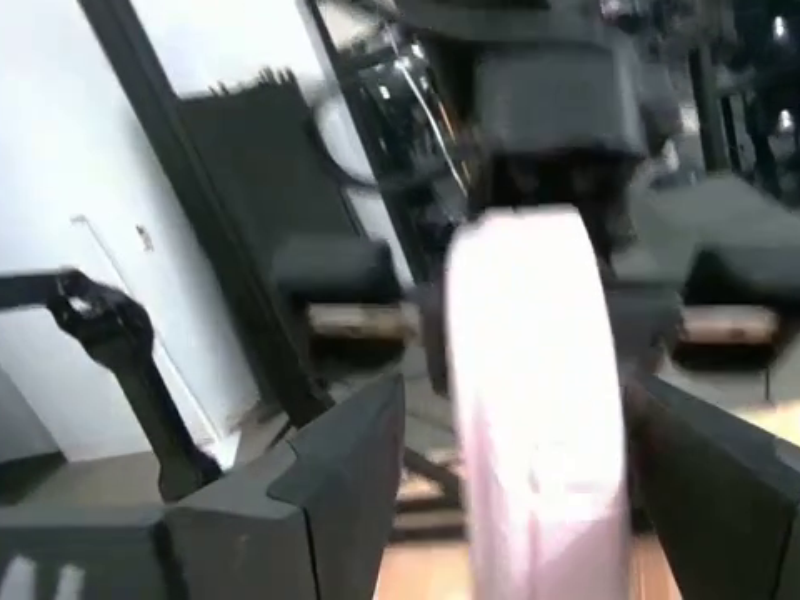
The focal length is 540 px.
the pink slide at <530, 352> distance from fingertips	2.1 cm
